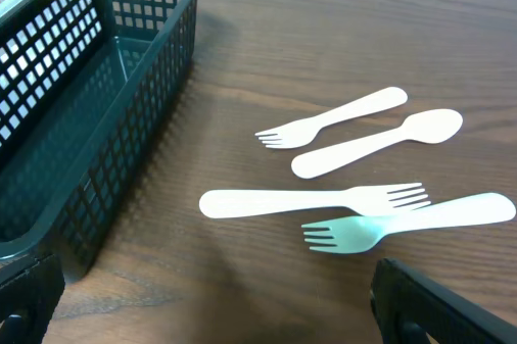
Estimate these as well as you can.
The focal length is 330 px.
Can you tell me the distance from the gripper's fingers to the white plastic fork at column 289, row 136?

about 8 in

please estimate depth for the black basket at column 26, row 124

about 11 in

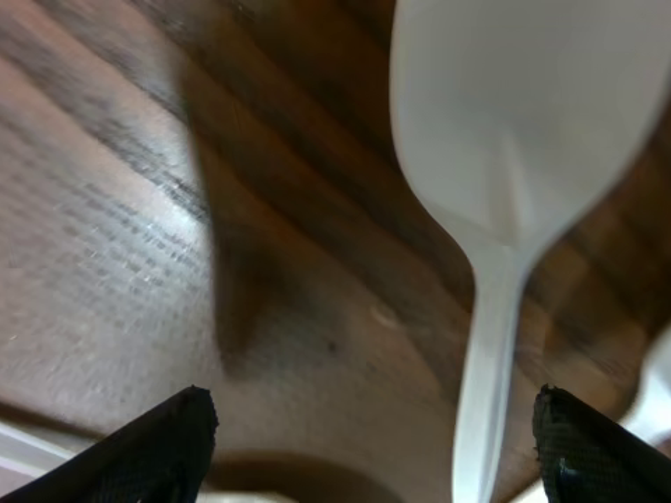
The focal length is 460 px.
Can you tell me the distance from the gripper's fingers to the spoon at column 531, row 78?

about 3 in

